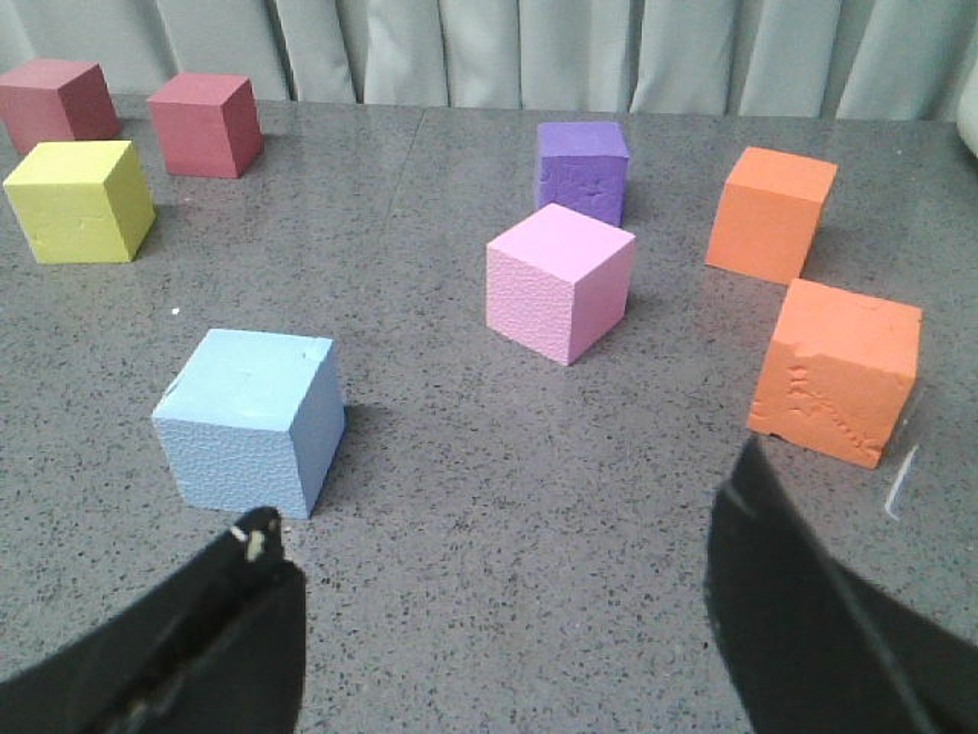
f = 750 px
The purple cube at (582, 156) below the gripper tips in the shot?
No
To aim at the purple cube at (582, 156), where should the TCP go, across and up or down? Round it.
Right: 0.06 metres, then up: 0.01 metres
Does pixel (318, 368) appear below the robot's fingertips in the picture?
No
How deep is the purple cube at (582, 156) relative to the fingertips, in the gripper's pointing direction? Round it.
0.43 metres
